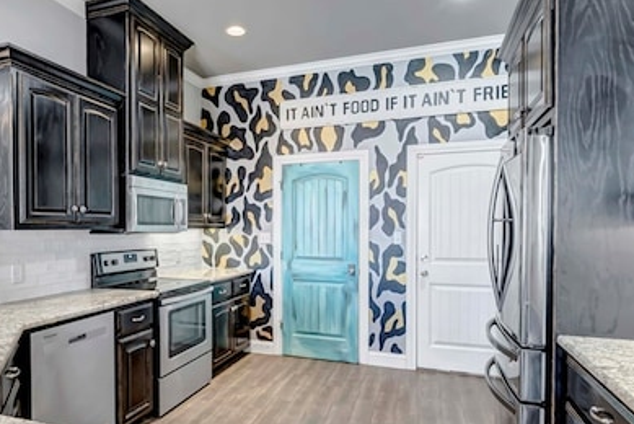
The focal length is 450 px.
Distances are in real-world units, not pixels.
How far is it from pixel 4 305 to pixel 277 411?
1.94m

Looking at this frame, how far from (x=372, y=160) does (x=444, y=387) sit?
2129mm

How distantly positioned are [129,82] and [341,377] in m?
2.97

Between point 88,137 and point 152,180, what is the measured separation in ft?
2.01

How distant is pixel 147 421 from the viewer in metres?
2.90

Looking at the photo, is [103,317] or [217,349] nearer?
[103,317]

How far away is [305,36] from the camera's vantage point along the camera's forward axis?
157 inches

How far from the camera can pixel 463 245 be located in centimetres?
425

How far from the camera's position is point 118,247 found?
346cm

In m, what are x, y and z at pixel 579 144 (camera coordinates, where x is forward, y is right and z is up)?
(1.91, 1.01, 0.25)

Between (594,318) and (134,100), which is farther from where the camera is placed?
(134,100)

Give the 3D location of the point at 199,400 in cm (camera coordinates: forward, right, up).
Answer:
(334, -92, -147)

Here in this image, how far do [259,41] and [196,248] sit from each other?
2207 mm

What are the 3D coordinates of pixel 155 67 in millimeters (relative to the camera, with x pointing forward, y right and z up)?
(3434, -1254, 1101)

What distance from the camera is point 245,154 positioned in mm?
4860

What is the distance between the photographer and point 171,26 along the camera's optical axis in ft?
11.8

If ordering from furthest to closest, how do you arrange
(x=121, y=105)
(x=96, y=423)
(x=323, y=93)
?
1. (x=323, y=93)
2. (x=121, y=105)
3. (x=96, y=423)

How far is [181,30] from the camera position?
3.74 m

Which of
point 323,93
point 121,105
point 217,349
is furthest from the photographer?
point 323,93

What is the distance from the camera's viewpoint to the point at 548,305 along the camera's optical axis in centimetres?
192

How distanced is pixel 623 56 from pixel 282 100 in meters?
3.27

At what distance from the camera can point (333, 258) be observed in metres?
4.53

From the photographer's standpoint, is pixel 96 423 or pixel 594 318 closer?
pixel 594 318
